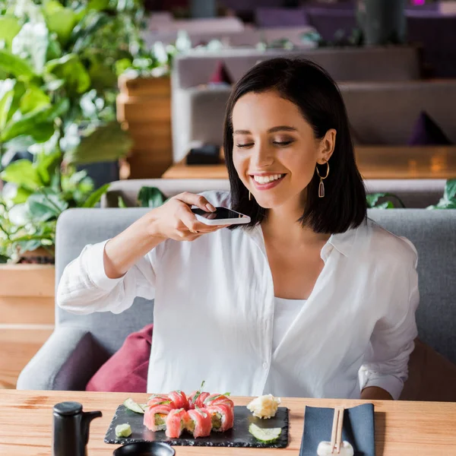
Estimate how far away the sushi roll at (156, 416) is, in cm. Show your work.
Endpoints: (146, 408), (173, 408)
Physical size ≈ 4.3 cm
Size in the image = 173 - 146 = 27 px
Focal length ≈ 1210 px
Depth = focal length · physical size / size in the image = 1210 · 4.3 / 27 = 192.7 cm
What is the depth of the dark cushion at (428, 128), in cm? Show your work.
Endpoints: (409, 142), (451, 142)
Physical size ≈ 17.0 cm
Size in the image = 451 - 409 = 42 px
Depth = focal length · physical size / size in the image = 1210 · 17.0 / 42 = 489.8 cm
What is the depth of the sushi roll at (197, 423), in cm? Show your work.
Endpoints: (198, 408), (198, 437)
Physical size ≈ 4.6 cm
Size in the image = 437 - 408 = 29 px
Depth = focal length · physical size / size in the image = 1210 · 4.6 / 29 = 191.9 cm
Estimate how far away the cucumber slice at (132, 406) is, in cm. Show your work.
Endpoints: (123, 401), (144, 411)
Physical size ≈ 3.6 cm
Size in the image = √((144 - 123)² + (411 - 401)²) = 23 px
Depth = focal length · physical size / size in the image = 1210 · 3.6 / 23 = 189.4 cm
